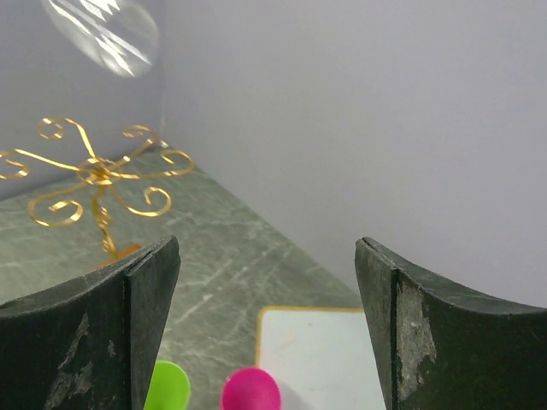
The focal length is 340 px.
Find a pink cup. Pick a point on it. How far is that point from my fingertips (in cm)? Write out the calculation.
Where the fingertips would meet: at (272, 240), depth ~ 14.9 cm
Pink cup: at (249, 389), depth ~ 50.7 cm
Ahead = object depth - fingertip depth = 50.7 - 14.9 = 35.8 cm
Right of the fingertips ~ -4.2 cm
Down from the fingertips ~ 26.7 cm
Straight-line distance = sqrt(ahead**2 + right**2 + down**2) = sqrt(35.8**2 + (-4.2)**2 + 26.7**2) = 44.9 cm
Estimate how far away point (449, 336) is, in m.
0.072
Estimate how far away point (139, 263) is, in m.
0.106
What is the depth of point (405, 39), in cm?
55.0
